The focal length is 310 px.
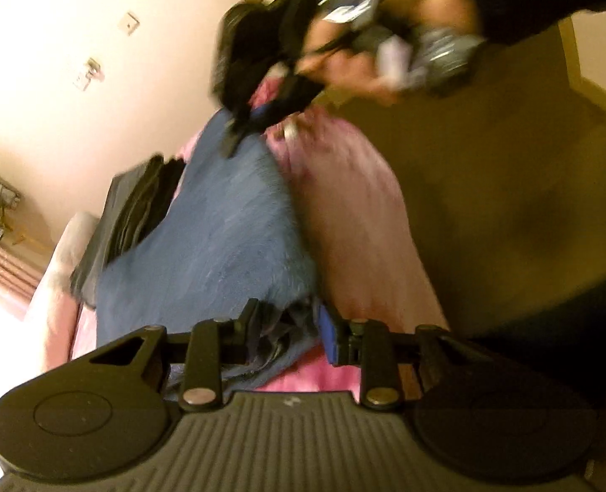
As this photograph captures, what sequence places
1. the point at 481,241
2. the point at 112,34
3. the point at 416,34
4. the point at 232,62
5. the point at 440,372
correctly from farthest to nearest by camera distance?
1. the point at 112,34
2. the point at 481,241
3. the point at 232,62
4. the point at 416,34
5. the point at 440,372

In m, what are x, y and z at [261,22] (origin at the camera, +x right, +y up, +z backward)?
(-0.028, 0.154, -0.172)

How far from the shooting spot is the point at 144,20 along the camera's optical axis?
3.351ft

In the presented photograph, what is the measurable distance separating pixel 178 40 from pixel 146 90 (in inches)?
11.63

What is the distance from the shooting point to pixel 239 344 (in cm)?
9.6

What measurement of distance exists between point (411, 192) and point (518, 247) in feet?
1.321

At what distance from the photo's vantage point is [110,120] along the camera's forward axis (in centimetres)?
127.4

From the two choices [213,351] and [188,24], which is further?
[188,24]

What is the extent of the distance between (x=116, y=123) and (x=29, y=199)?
0.745 m

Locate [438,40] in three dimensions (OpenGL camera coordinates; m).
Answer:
(0.079, 0.117, -0.137)

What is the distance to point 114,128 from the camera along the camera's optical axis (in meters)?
1.305

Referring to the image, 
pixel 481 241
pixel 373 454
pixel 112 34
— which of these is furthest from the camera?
pixel 112 34

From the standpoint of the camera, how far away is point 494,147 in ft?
2.655

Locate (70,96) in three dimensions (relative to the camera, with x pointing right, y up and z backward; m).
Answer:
(-1.176, 0.754, -1.107)

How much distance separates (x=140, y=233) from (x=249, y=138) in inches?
13.21

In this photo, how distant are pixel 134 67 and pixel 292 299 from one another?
1.562 metres

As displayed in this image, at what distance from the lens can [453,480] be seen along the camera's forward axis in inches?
1.45

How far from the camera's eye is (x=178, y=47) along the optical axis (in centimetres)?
116.4

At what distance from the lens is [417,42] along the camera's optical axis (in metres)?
0.142

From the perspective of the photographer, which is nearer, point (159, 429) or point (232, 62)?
point (159, 429)

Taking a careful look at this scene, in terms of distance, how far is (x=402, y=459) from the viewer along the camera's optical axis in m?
0.044

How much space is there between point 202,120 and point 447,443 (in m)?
1.649

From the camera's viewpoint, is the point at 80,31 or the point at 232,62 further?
the point at 80,31
